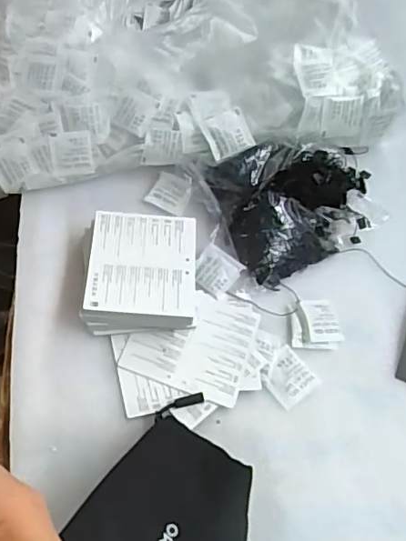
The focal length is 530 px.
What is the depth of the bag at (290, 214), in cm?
49.8
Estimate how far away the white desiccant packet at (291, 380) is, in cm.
43.8
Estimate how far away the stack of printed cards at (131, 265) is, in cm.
46.1
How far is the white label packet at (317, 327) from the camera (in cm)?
46.1
